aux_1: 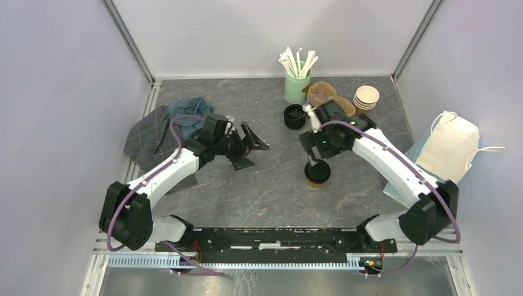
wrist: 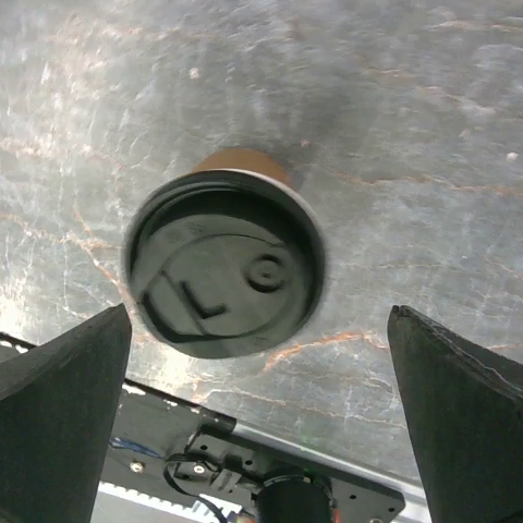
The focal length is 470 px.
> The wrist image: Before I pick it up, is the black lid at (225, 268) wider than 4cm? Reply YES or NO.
YES
